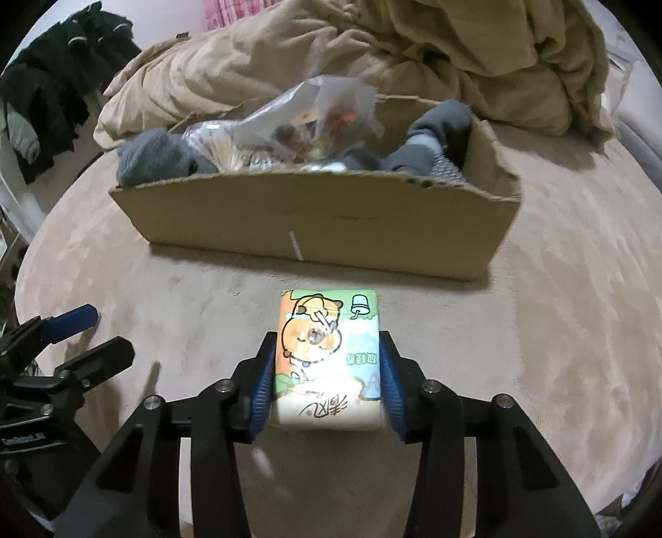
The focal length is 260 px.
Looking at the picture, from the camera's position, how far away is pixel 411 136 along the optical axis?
14.1 cm

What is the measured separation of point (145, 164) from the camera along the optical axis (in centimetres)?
11.6

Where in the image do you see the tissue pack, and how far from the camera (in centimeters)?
(327,360), 9.9 centimeters

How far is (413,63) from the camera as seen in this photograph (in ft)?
0.839

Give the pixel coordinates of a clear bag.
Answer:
[315, 112]

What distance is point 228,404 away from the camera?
7.0 cm

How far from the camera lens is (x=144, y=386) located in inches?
4.79

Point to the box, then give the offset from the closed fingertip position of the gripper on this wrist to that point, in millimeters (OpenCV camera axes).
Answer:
[315, 224], offset (-7, -60, -4)

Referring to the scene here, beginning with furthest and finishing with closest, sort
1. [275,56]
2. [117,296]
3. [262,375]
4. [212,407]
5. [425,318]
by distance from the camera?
[275,56] → [117,296] → [425,318] → [262,375] → [212,407]

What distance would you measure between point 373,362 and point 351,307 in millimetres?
26

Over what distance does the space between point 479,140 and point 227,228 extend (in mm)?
173

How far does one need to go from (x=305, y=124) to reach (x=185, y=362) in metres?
0.161

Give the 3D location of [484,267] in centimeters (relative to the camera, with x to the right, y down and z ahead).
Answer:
(9.0, -0.2, 12.6)

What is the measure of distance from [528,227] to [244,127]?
0.221 meters

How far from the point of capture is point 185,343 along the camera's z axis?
137mm

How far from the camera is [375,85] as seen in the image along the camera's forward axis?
270 mm

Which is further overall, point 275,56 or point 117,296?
point 275,56

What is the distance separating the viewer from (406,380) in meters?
0.082

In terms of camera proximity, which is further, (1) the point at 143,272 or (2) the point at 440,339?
(1) the point at 143,272

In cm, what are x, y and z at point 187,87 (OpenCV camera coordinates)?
(-25.3, -33.2, 31.9)
